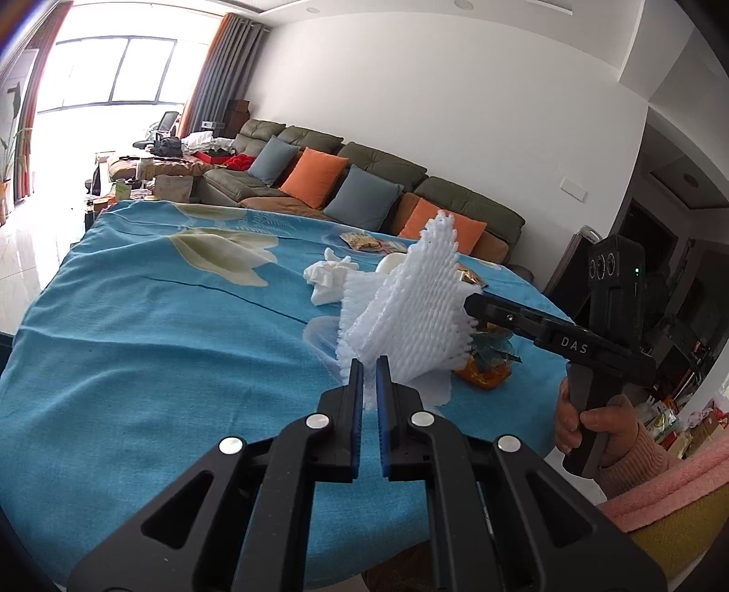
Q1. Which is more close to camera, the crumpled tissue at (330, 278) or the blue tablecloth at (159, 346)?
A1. The blue tablecloth is closer.

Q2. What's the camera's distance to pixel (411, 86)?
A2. Somewhere near 169.3 centimeters.

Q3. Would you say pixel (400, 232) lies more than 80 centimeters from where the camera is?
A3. yes

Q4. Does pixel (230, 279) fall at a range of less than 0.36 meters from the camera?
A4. yes

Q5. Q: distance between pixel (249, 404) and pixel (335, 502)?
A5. About 8.2 centimeters.

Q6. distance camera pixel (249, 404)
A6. About 16.0 centimeters.

